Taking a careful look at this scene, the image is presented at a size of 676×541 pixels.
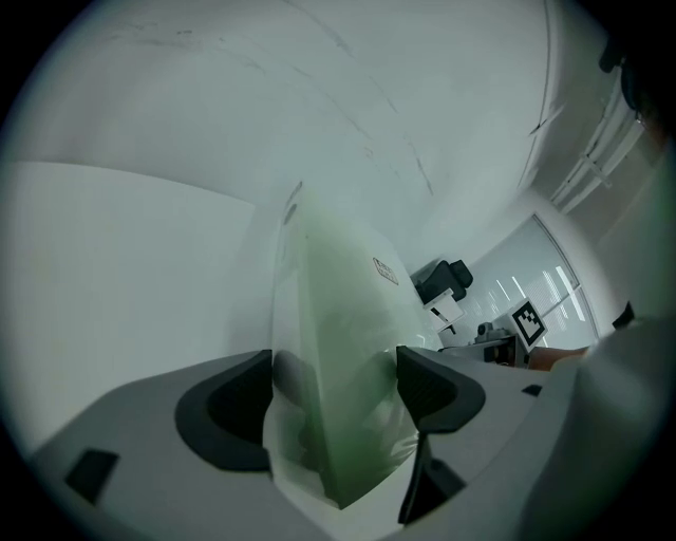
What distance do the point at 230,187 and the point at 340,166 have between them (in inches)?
11.93

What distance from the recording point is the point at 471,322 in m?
1.65

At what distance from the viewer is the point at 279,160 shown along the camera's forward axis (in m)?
0.33

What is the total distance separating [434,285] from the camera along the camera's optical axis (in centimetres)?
165.6

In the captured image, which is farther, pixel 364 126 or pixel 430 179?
pixel 430 179

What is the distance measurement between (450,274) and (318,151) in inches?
72.01

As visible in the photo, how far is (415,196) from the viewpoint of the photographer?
2.106 ft

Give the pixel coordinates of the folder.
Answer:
[339, 349]

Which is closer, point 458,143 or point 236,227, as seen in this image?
point 236,227

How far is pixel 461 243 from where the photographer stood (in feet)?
5.20

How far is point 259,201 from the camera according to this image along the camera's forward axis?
40.4 cm

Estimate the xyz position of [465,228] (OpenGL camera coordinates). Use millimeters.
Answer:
(1213, 400, -1255)

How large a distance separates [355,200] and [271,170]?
0.997 ft

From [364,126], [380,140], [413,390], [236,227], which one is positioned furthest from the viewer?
[380,140]

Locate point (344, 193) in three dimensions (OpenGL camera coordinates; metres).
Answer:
(0.024, 0.258, -0.503)

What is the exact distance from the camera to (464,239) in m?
1.50

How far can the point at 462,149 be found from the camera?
47.3cm

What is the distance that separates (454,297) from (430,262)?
49.6 cm
